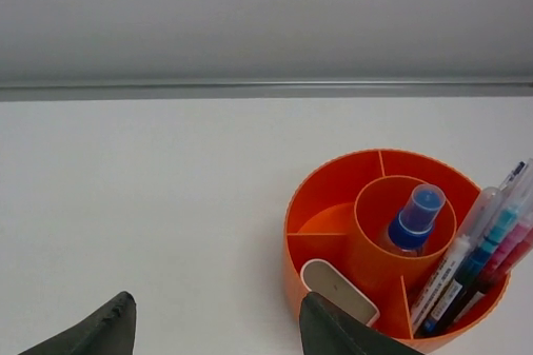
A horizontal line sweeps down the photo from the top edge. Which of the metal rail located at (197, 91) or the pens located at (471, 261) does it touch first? the metal rail
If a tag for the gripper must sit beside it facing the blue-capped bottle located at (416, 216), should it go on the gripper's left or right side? right
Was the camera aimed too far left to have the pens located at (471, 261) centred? yes
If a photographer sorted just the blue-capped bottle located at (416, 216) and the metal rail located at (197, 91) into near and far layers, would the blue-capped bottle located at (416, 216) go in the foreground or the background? the foreground
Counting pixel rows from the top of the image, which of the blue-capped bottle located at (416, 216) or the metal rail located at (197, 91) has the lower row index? the metal rail
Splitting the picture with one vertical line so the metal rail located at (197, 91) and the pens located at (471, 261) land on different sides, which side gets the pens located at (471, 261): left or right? right
